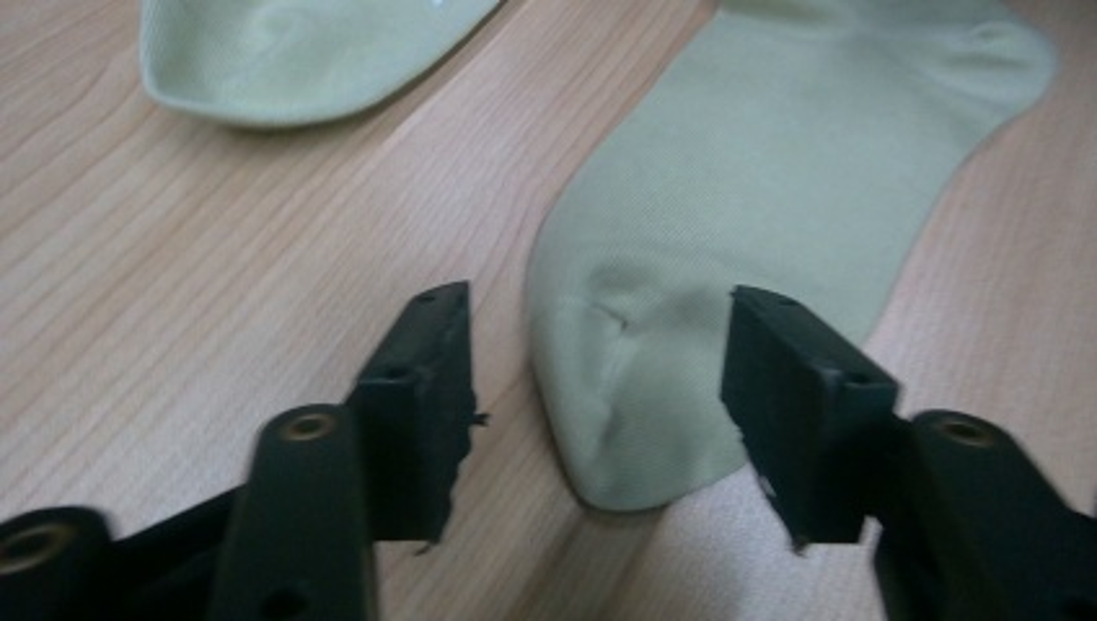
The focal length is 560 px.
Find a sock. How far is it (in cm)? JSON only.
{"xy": [764, 179], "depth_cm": 14.2}
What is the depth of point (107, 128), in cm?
14.1
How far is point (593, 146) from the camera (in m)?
0.146
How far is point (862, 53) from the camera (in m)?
0.159
